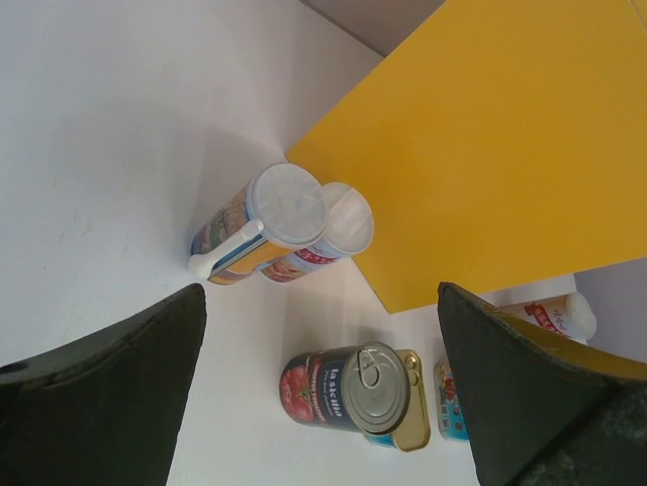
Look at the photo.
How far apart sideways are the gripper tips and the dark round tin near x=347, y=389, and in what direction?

0.019 metres to the right

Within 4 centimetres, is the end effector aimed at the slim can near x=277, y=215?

No

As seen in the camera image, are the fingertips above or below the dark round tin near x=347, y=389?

Above

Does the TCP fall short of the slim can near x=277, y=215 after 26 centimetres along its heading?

No

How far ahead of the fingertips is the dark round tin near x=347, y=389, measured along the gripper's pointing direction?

0.030 metres

